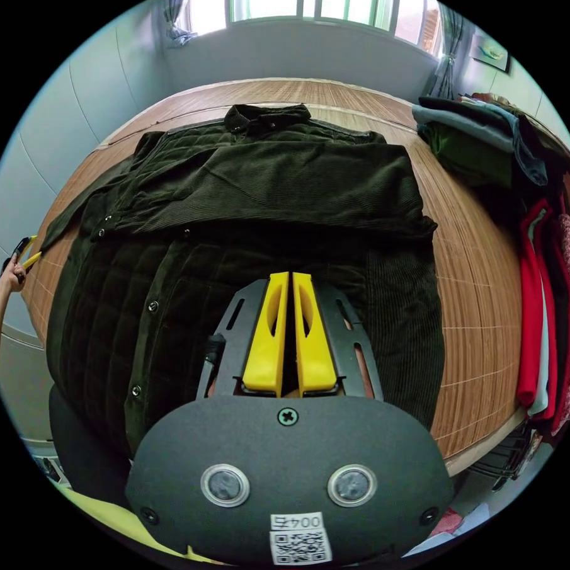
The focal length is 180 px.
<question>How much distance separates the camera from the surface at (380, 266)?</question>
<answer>7.0 inches.</answer>
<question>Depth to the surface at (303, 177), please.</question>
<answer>8.6 inches.</answer>
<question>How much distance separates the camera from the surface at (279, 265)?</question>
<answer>7.0 inches.</answer>
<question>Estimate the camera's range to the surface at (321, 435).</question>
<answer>1.5 inches.</answer>
